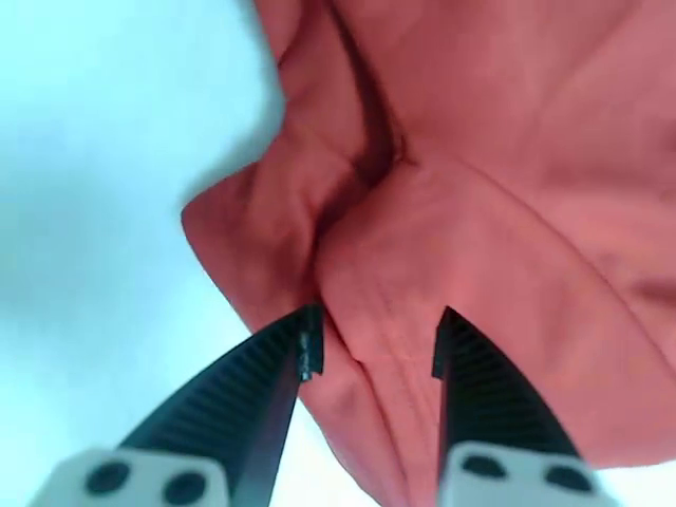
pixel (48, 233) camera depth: 14.3 centimetres
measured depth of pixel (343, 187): 14.5 centimetres
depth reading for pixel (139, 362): 15.7 centimetres
